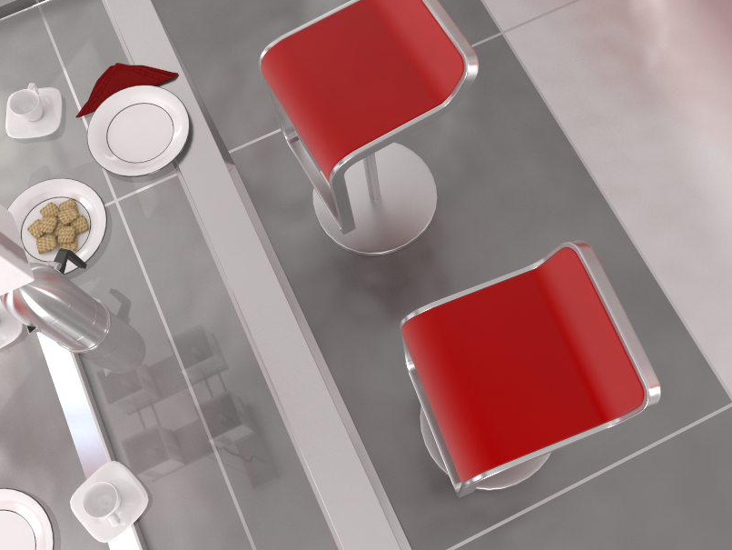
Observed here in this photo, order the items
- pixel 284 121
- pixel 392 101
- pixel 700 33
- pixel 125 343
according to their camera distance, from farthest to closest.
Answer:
pixel 700 33 → pixel 284 121 → pixel 392 101 → pixel 125 343

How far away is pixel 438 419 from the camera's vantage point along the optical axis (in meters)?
1.80

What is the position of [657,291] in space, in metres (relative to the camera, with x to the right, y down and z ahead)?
(0.93, 0.05, 2.54)

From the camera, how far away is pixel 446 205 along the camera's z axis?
8.86 feet

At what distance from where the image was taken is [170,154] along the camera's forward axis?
1682mm

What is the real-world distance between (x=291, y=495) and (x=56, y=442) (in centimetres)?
45

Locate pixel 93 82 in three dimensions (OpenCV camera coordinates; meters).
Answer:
(-0.59, -0.42, 1.77)

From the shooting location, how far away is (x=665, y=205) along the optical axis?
2.64m

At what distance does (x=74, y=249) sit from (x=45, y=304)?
294 mm

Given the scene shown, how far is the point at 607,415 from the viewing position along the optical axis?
1.70m

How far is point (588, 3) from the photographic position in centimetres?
292

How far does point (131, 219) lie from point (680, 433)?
5.62ft

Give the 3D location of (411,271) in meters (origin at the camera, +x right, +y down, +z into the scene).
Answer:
(0.15, -0.01, 2.63)

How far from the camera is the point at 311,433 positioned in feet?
4.87

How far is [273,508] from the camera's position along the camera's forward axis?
1446 mm

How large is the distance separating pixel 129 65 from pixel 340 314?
3.60 ft

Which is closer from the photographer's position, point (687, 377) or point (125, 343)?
point (125, 343)

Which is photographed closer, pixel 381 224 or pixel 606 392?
pixel 606 392

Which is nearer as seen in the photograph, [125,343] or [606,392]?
[125,343]

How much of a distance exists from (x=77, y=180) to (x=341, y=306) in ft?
3.59

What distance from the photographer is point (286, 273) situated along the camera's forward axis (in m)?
2.66

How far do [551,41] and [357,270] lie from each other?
3.63 ft

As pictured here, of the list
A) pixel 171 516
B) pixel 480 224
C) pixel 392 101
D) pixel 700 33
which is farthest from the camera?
pixel 700 33
